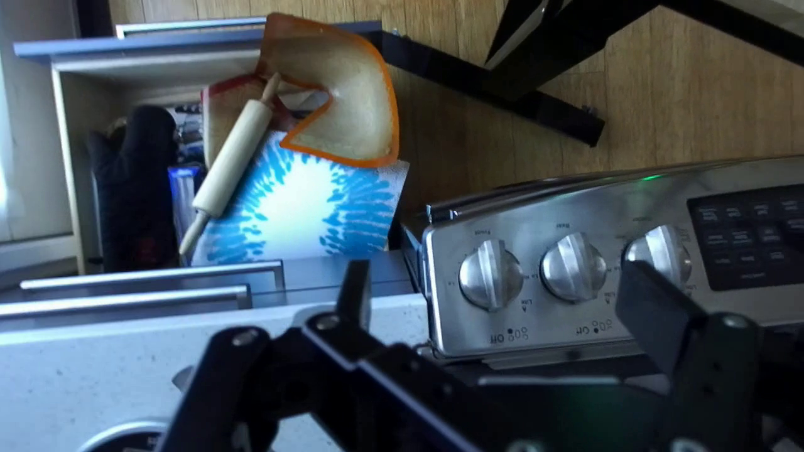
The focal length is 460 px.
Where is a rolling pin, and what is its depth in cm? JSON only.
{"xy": [232, 157], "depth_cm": 96.6}
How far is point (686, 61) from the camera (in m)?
1.303
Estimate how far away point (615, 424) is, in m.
0.085
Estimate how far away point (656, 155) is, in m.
1.328
